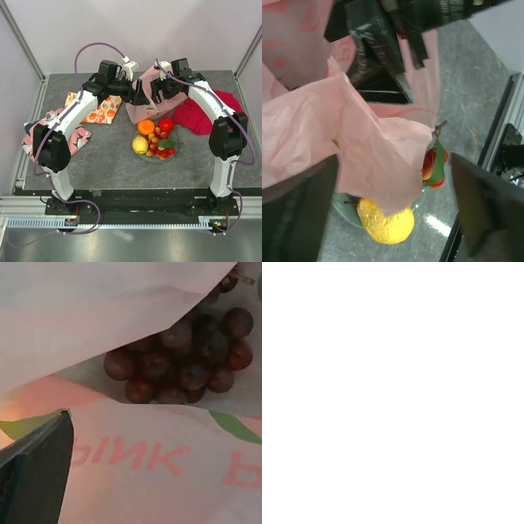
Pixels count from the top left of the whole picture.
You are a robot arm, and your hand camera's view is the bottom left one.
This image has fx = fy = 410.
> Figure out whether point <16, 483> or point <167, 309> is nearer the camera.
Point <16, 483>.
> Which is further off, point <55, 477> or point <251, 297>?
Point <251, 297>.
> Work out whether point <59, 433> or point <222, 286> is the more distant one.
Point <222, 286>.
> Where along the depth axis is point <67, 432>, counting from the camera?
Around 14.8 centimeters.
